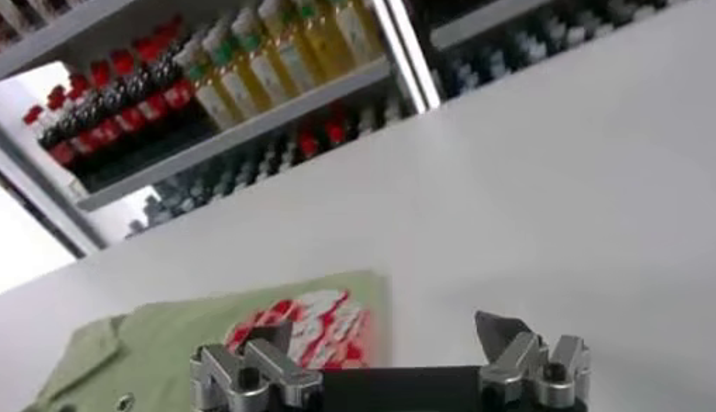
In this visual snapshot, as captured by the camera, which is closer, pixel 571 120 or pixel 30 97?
pixel 571 120

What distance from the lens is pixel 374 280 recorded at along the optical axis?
345mm

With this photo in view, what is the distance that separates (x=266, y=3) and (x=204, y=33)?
0.23 meters

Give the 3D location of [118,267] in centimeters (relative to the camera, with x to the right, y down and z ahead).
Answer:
(-29.4, 7.7, 58.0)

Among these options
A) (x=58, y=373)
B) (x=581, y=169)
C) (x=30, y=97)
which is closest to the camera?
(x=581, y=169)

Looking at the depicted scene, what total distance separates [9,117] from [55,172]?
25.6 centimetres

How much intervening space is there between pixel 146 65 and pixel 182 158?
0.22 m

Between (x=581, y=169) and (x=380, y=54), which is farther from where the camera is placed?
(x=380, y=54)

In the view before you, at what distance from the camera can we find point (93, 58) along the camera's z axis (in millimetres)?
1400

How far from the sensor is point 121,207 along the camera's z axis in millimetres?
2085

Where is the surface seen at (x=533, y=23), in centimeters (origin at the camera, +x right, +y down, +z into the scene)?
(43.0, -44.5, 114.0)

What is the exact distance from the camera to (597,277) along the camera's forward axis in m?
0.26

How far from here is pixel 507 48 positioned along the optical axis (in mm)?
1151

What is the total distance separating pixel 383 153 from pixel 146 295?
289 millimetres

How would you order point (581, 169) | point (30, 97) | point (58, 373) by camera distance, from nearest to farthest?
point (581, 169) < point (58, 373) < point (30, 97)

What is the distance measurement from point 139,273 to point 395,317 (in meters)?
0.36

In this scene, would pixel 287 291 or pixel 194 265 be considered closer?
pixel 287 291

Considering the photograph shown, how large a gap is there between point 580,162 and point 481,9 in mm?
710

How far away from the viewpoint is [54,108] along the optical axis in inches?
45.50

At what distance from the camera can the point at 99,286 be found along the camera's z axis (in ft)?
1.85

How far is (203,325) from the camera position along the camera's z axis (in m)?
0.40

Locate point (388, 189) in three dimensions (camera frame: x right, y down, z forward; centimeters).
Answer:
(2.9, -1.5, 43.3)

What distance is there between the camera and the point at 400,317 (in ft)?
1.00
